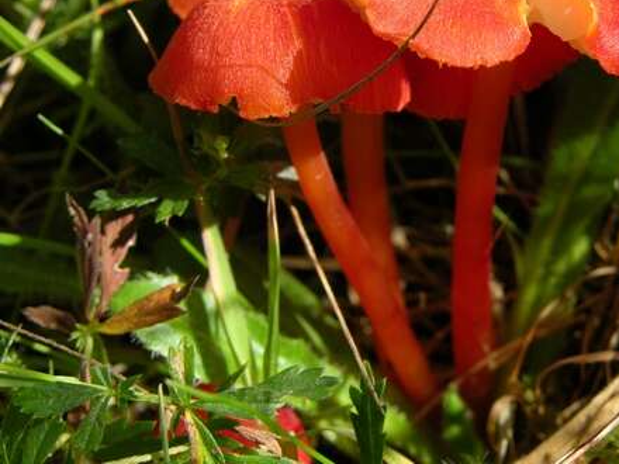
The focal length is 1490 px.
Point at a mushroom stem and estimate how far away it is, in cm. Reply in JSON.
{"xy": [479, 228], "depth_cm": 18.6}
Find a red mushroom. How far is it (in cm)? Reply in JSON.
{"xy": [500, 52], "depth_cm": 15.4}
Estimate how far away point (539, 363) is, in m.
0.200
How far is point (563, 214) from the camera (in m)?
0.205
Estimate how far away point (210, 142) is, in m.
0.179
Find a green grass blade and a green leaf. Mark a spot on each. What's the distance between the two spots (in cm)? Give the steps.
Green grass blade: pixel (598, 158), depth ≈ 20.5 cm
Green leaf: pixel (276, 391), depth ≈ 16.0 cm
Offset across the image ≈ 4.6 cm
Depth offset = 20.5 − 16.0 = 4.5 cm
Straight-line distance = √(offset across the image² + depth offset²) = √(4.6² + 4.5²) = 6.4 cm
